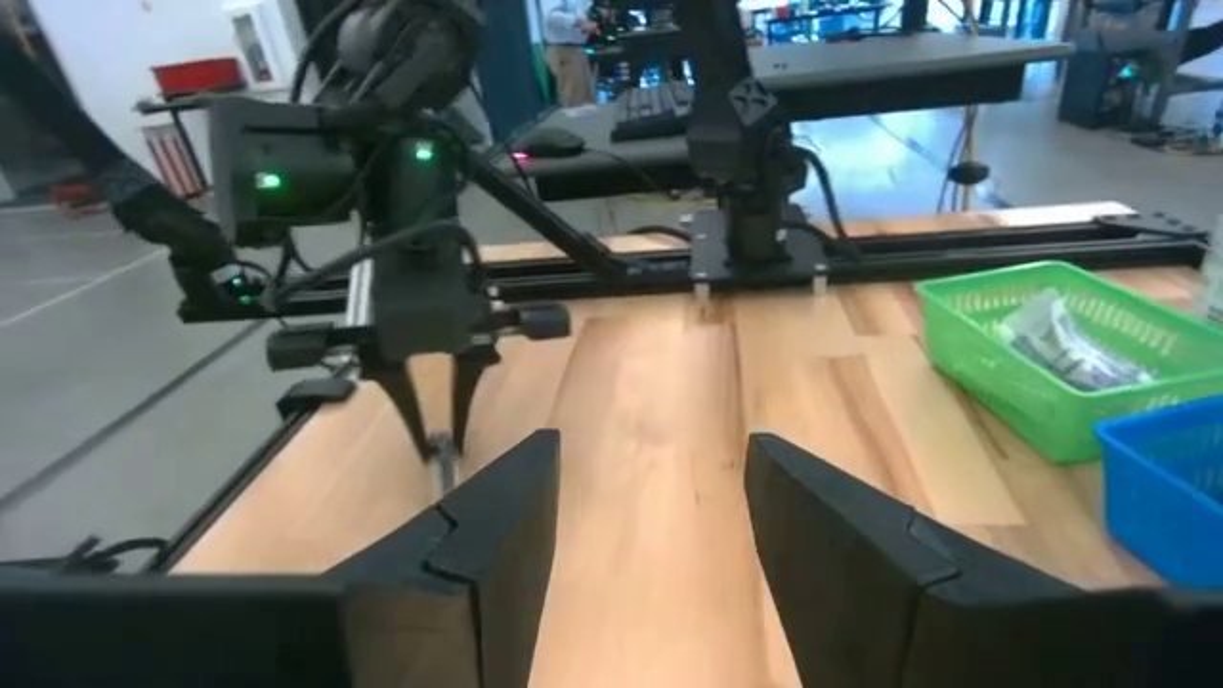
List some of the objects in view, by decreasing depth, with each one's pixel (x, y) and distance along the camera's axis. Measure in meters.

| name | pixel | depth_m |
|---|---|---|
| black computer mouse | [541, 142] | 0.935 |
| black desk | [922, 71] | 0.849 |
| clear plastic bag | [1044, 331] | 0.369 |
| clear plastic bag | [1210, 299] | 0.367 |
| green plastic basket | [1105, 404] | 0.310 |
| blue plastic basket | [1162, 469] | 0.254 |

